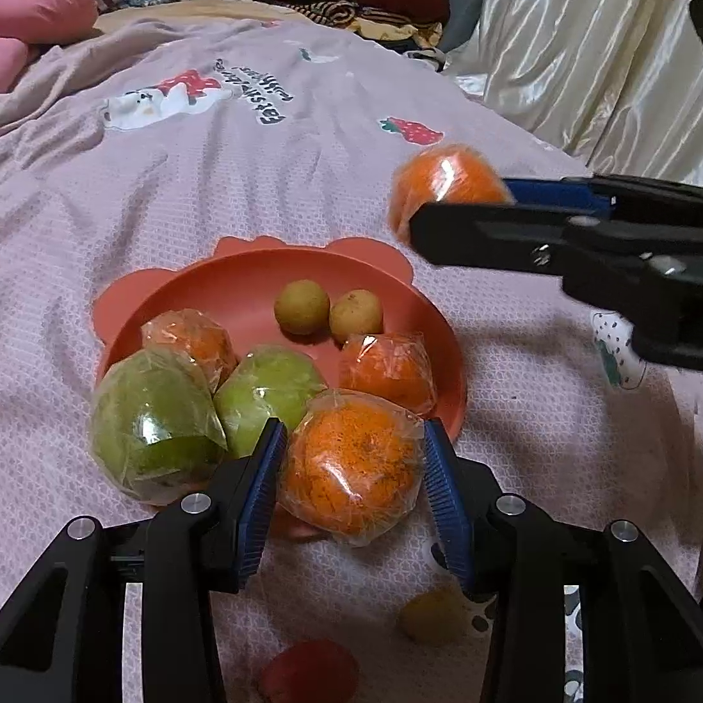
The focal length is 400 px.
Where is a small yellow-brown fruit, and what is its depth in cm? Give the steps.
Location: (356, 312)
Edge pixels: (329, 323), (381, 306)
Apparent span = sqrt((381 - 329)^2 + (323 - 306)^2) = 55 px
Actual span: about 2.6 cm
Depth = focal length * actual span / apparent span = 400 * 2.6 / 55 = 18.9 cm
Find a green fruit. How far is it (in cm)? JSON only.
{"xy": [153, 424], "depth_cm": 9.9}
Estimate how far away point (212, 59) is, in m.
0.431
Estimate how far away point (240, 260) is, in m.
0.186
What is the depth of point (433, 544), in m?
0.140
